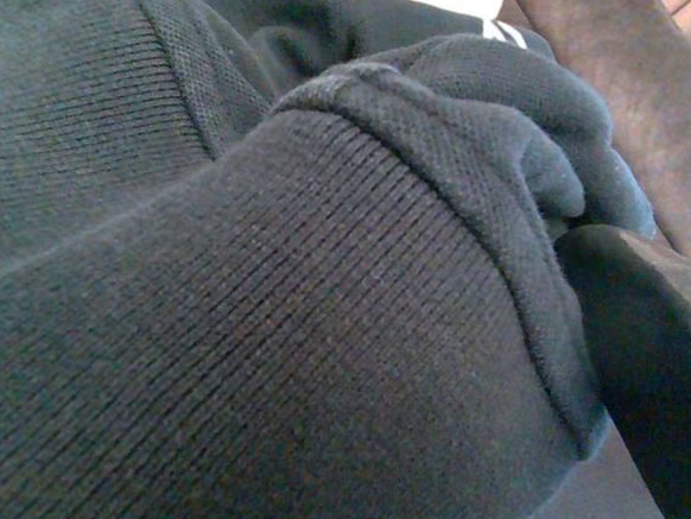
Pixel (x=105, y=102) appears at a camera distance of 7 cm.
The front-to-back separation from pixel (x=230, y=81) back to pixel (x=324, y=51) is 3 cm.
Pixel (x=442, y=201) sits 5 cm from the camera.
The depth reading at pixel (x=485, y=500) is 6 cm.
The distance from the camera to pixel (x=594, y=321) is 7 cm.
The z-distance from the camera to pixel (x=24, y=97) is 6 cm.
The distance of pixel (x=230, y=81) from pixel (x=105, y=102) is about 2 cm.
